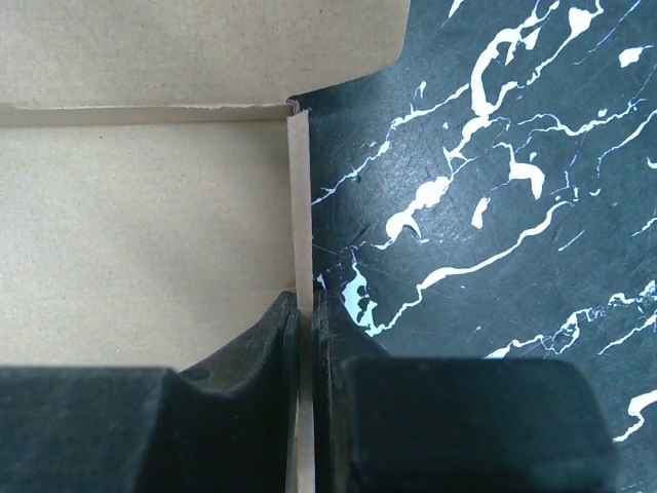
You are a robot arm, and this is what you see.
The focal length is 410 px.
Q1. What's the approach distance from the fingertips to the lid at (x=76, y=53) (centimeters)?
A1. 4.3 cm

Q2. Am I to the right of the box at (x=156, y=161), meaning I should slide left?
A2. yes

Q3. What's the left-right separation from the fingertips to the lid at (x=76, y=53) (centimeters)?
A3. 6.9 cm to the left

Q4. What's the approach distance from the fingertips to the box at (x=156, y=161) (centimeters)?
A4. 2.9 cm

